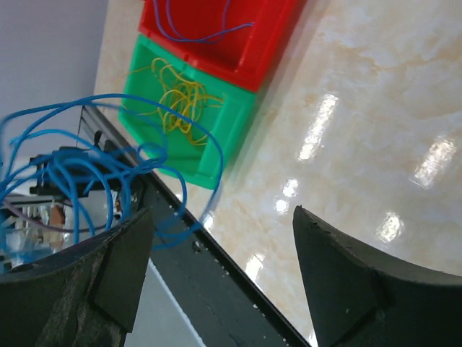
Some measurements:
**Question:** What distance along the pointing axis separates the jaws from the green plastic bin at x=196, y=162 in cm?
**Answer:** 15.8 cm

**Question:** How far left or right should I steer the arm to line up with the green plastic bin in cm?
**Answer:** 3.8 cm to the left

